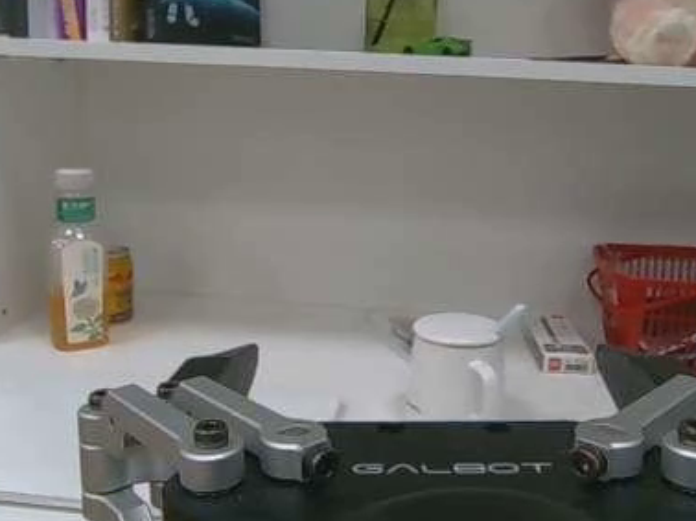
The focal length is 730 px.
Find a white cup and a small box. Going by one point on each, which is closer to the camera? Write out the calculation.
White cup: pixel (455, 380), depth: about 63.8 cm
Small box: pixel (558, 347), depth: about 83.5 cm
Compare the depths: 63.8 < 83.5
Closer: white cup
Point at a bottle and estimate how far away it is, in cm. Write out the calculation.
Pixel: (76, 254)
Edges: (74, 170), (79, 348)
Apparent size = sqrt((79 - 74)^2 + (348 - 170)^2) = 178 px
Real size: about 20.1 cm
Depth = focal length * real size / apparent size = 730 * 20.1 / 178 = 82.4 cm
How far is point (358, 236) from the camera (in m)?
1.00
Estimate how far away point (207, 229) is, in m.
1.01
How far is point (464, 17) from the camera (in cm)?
94.0
